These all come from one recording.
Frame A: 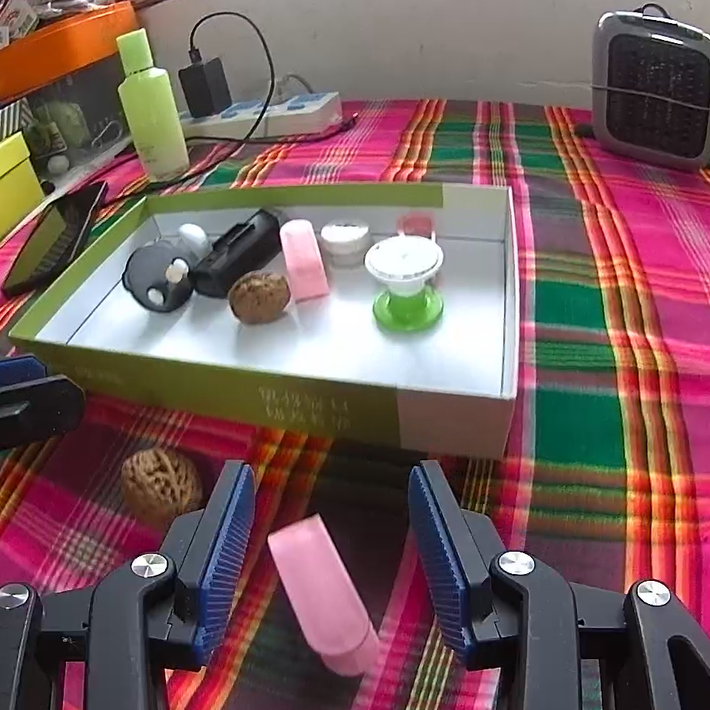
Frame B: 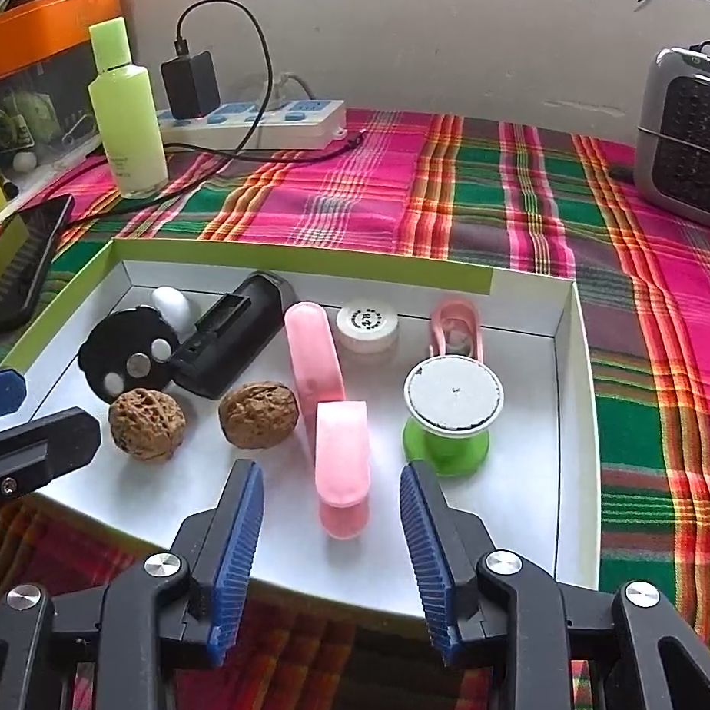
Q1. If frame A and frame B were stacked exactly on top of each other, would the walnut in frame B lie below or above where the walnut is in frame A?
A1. below

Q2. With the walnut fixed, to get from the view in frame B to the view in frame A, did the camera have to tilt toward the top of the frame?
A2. no

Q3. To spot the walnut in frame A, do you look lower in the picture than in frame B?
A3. no

